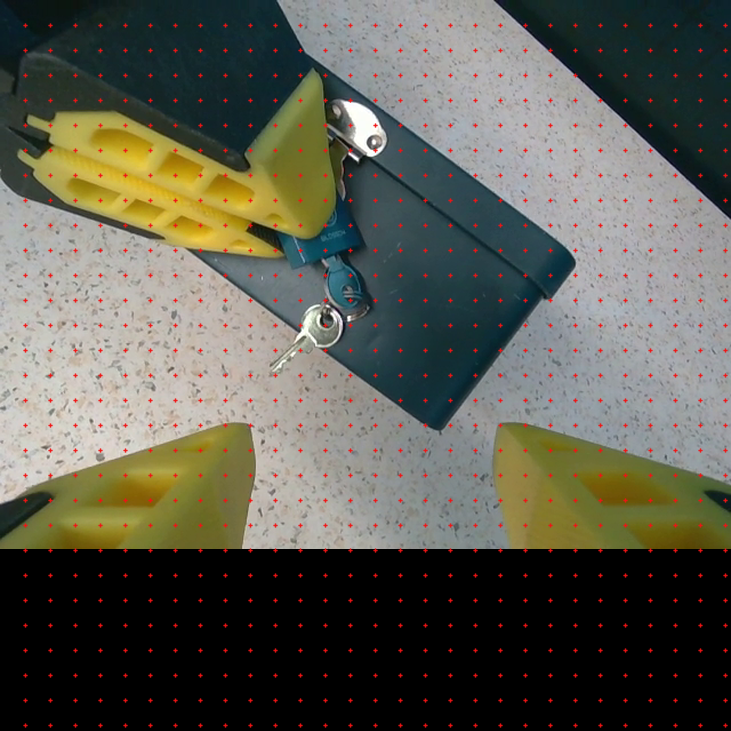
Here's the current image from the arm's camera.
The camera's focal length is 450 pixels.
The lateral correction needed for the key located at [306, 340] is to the left.
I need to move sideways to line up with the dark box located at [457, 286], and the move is 27 mm to the right.
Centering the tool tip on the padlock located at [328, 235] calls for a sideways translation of 13 mm to the left.
